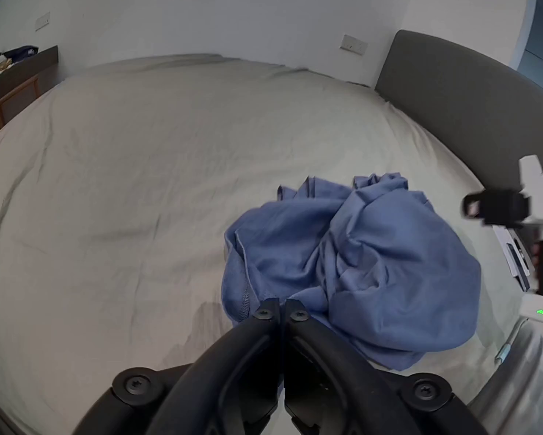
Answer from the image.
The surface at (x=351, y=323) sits 5.7in from the camera.
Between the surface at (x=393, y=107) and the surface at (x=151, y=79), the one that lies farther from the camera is the surface at (x=393, y=107).
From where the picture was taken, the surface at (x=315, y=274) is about 7.7in away.
